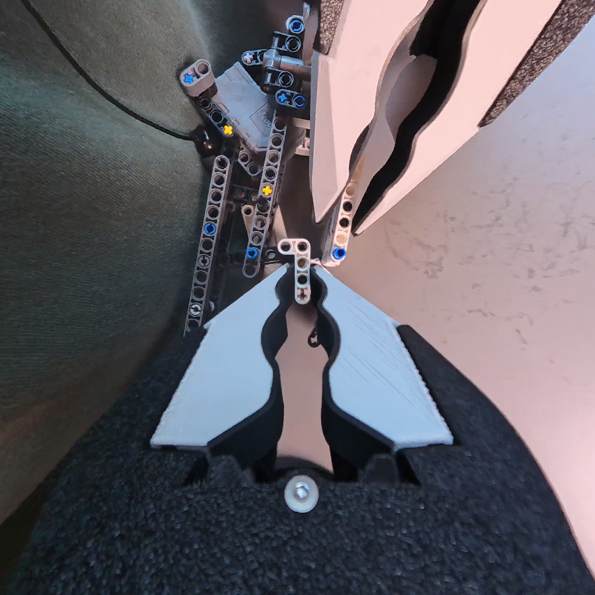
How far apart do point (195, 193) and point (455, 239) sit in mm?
147

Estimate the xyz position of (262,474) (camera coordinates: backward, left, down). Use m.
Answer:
(-0.207, 0.024, 0.121)

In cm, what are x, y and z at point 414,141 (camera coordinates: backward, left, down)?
(-11.6, -4.5, -6.0)

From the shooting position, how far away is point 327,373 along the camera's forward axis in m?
0.080

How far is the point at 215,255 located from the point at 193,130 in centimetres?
6.3

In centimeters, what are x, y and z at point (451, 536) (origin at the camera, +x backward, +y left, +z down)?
(-4.6, -2.4, 3.7)

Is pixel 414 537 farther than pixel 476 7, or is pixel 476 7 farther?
pixel 476 7

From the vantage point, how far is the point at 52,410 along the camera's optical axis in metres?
0.112

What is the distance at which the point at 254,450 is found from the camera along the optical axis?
0.071 meters

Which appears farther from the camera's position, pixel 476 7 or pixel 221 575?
pixel 476 7

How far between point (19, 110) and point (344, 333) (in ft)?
0.391

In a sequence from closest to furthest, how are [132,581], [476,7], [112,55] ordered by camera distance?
[132,581] < [476,7] < [112,55]

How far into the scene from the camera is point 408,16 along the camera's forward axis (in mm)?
92

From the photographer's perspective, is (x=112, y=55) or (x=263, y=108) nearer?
(x=112, y=55)

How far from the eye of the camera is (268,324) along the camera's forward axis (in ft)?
0.318

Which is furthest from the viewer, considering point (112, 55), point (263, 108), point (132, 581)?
point (263, 108)

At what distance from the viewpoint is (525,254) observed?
0.538ft

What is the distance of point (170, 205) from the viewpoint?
14.5 cm

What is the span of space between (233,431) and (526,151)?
0.203 m

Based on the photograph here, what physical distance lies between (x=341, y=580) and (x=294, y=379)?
0.167 meters

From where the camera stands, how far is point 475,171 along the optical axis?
0.172 meters

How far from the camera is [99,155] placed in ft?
0.378

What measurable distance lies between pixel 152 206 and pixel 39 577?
124mm
